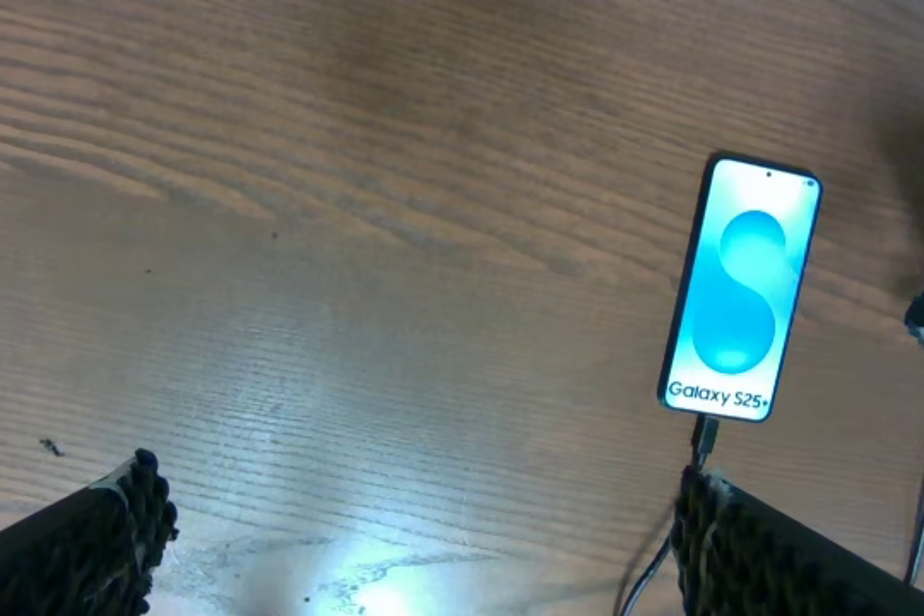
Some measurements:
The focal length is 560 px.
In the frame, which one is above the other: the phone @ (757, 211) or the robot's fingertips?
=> the phone @ (757, 211)
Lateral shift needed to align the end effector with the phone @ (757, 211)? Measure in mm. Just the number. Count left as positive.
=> -202
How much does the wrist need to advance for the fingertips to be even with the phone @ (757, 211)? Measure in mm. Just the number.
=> 258
